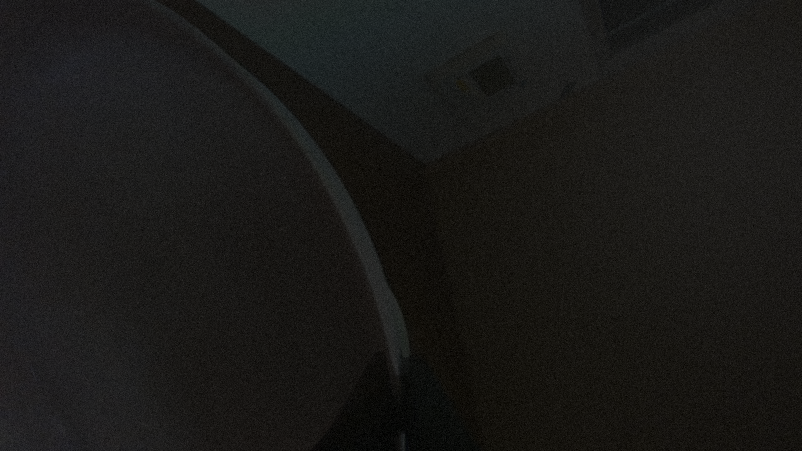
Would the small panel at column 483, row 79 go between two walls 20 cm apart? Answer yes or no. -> Yes.
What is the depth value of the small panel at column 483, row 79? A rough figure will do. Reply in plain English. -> 64 cm.
